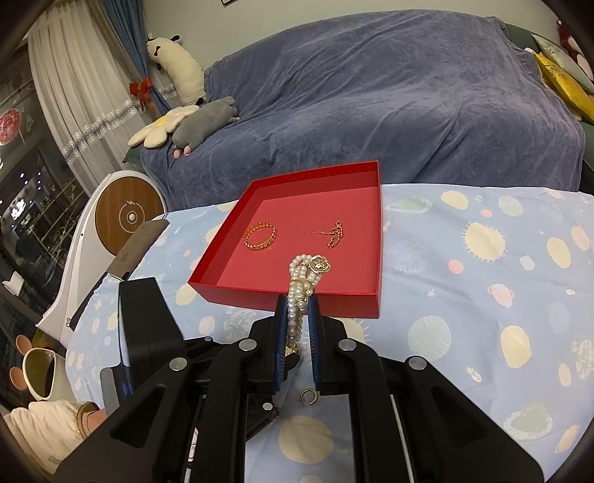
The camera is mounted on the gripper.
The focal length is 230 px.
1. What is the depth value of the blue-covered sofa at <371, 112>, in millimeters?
Roughly 666 mm
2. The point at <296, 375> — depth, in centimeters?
Roughly 20.2 cm
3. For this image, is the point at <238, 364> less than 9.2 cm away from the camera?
Yes
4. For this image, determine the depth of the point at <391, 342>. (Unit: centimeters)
Roughly 19.5 cm
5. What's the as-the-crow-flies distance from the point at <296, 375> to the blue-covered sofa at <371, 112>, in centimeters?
Roughly 78.5 cm
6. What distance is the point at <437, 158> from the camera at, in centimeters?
Roughly 61.5 cm
